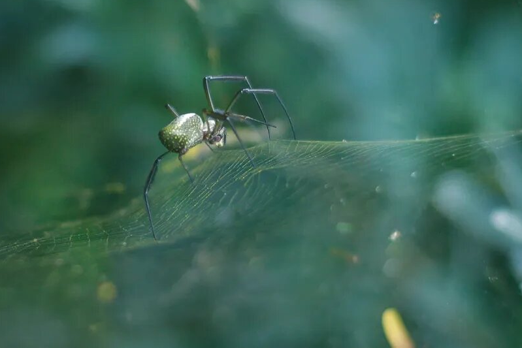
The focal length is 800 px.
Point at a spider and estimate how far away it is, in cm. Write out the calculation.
Position in the image: (207, 128)
Opposite edges: (144, 183), (270, 88)
Apparent size = √((270 − 144)² + (183 − 88)²) = 158 px
Actual size ≈ 3.3 cm
Depth = focal length × actual size ÷ apparent size = 800 × 3.3 ÷ 158 = 16.7 cm
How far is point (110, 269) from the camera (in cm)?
14.9
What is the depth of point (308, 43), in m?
0.186
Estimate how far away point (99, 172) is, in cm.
18.9
